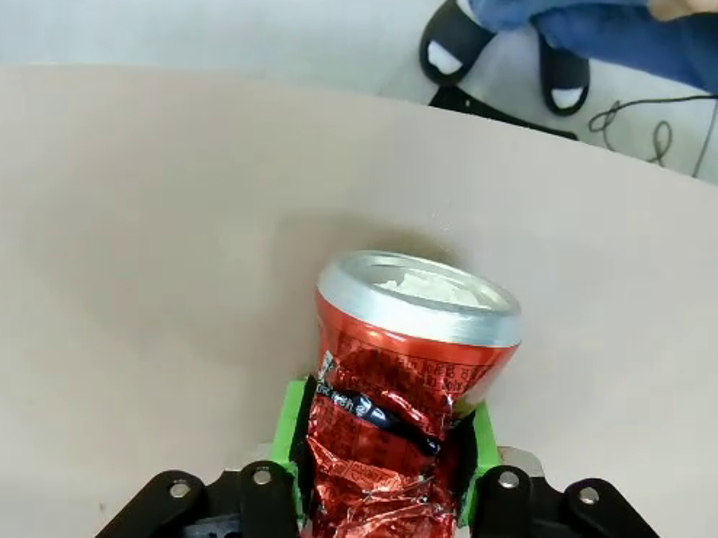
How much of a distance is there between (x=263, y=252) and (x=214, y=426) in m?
0.06

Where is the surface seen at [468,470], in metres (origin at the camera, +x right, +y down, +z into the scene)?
(0.026, 0.048, 0.117)

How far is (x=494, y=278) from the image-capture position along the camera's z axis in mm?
156

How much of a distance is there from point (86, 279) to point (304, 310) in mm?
64

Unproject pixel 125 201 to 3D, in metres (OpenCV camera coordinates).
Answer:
(-0.063, -0.019, 0.134)

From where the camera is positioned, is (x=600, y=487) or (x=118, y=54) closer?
(x=600, y=487)

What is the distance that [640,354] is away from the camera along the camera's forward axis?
174 mm

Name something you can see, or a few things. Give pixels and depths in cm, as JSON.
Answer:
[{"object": "crushed red can", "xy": [398, 428], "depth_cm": 11.7}]

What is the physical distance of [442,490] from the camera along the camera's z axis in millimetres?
123

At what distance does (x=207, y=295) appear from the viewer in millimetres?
144

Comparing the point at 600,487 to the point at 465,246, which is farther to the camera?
the point at 465,246

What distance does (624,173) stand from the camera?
0.502 feet

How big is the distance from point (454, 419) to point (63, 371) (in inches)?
4.60

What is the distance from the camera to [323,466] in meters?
0.12

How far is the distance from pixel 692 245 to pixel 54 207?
209 millimetres

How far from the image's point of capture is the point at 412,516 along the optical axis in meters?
0.12

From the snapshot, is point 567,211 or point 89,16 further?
point 89,16

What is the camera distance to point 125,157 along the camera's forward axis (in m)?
0.13
